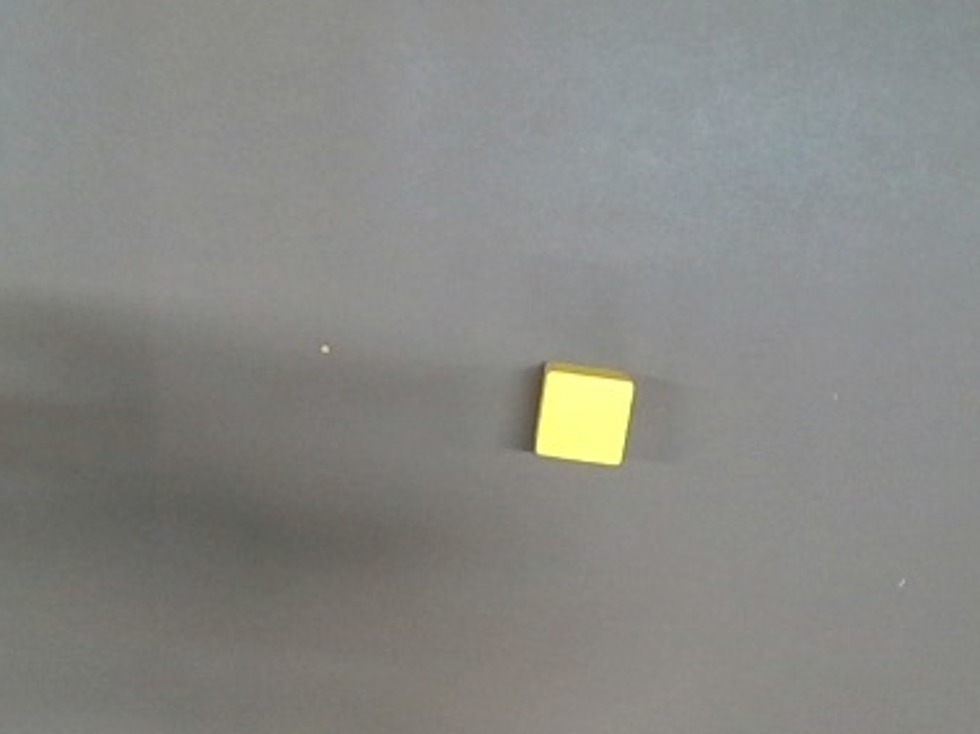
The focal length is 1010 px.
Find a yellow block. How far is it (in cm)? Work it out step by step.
Position in the image: (587, 403)
Edge pixels: (577, 461), (591, 369)
Span in the image = √((591 − 577)² + (461 − 369)²) = 93 px
Physical span ≈ 5.3 cm
Distance = focal length × physical span / span in the image = 1010 × 5.3 / 93 = 57.6 cm
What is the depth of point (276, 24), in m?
0.574
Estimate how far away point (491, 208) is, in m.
0.590
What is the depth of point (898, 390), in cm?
59.7
